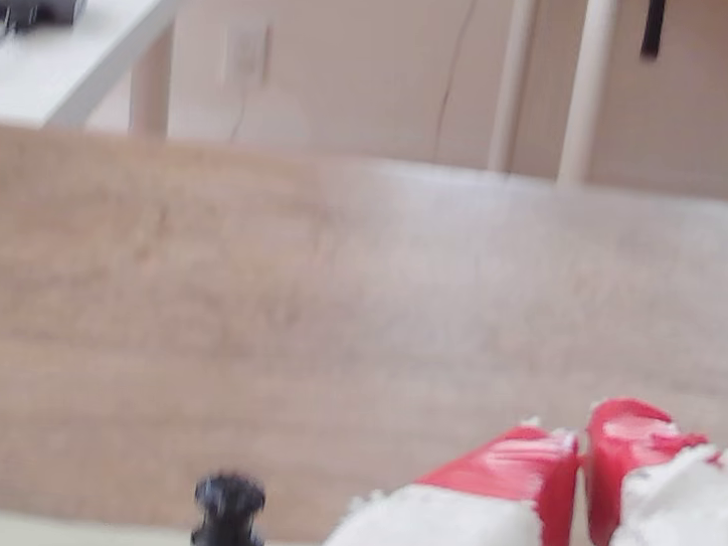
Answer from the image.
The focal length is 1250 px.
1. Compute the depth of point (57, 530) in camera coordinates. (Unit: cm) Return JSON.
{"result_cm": 32.1}
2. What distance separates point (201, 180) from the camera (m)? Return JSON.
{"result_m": 0.541}
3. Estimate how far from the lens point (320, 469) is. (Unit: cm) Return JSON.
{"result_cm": 36.7}
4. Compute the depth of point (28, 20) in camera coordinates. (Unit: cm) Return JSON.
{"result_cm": 78.2}
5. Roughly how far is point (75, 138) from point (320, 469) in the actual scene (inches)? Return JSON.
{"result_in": 10.4}
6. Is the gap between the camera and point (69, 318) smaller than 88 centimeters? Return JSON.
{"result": true}
